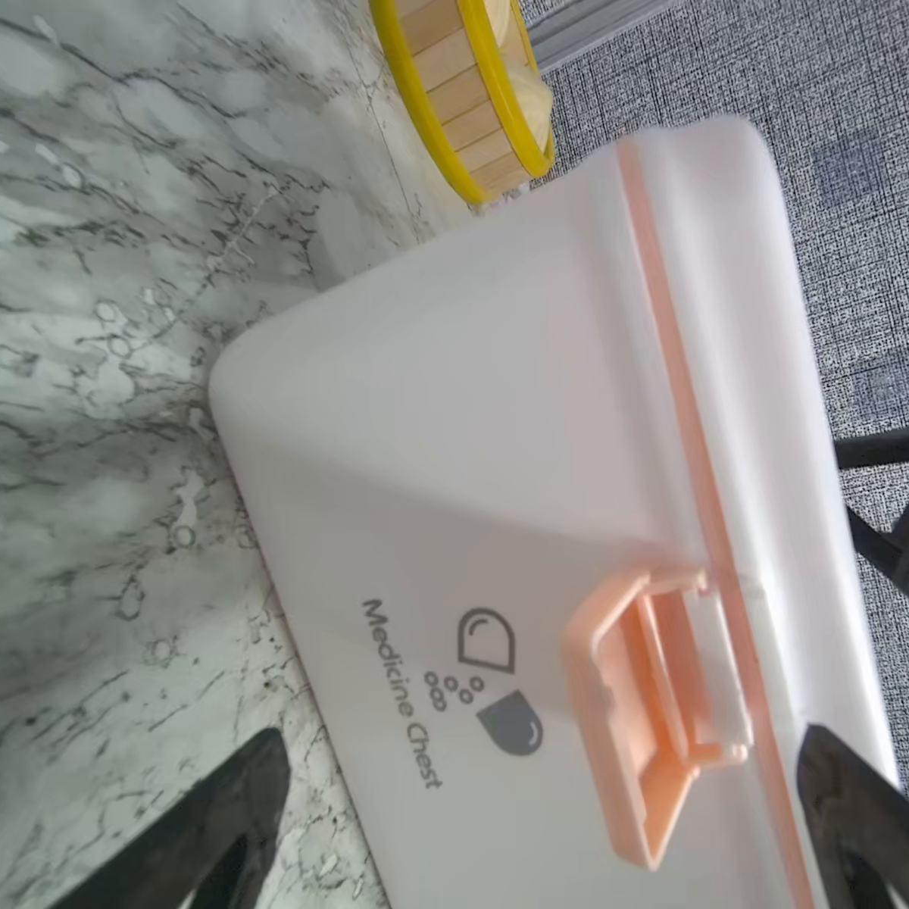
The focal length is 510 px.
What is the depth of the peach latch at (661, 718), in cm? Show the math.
Actual size ~ 4.7 cm
Edges: (627, 571), (682, 803)
Apparent size = sqrt((682 - 627)**2 + (803 - 571)**2) = 238 px
Depth = focal length * actual size / apparent size = 510 * 4.7 / 238 = 10.1 cm
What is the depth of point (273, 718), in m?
0.142
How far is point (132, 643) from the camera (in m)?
0.113
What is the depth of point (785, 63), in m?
0.583
